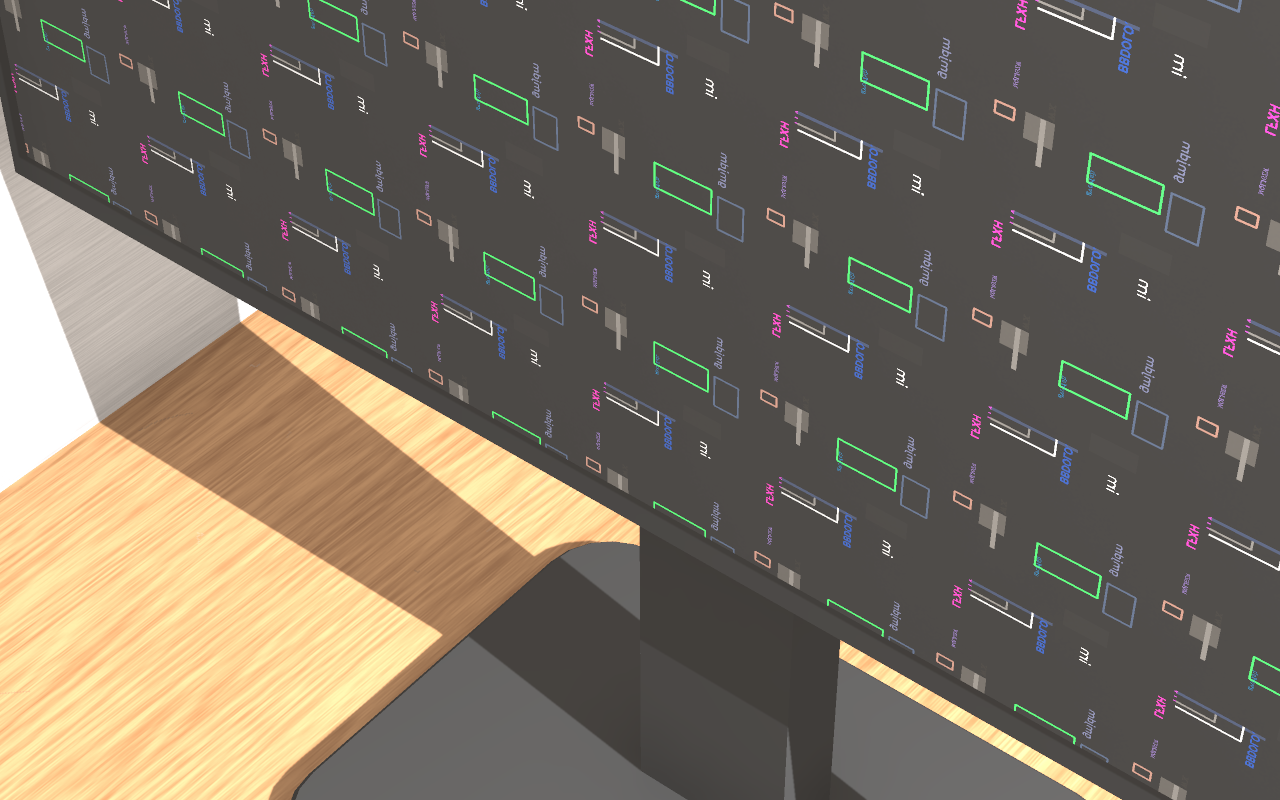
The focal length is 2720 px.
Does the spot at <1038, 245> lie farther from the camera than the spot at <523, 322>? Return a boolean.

False

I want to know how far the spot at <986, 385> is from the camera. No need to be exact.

About 64 cm.

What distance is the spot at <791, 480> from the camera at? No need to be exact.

About 71 cm.

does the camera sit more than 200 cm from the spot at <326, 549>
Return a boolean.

False

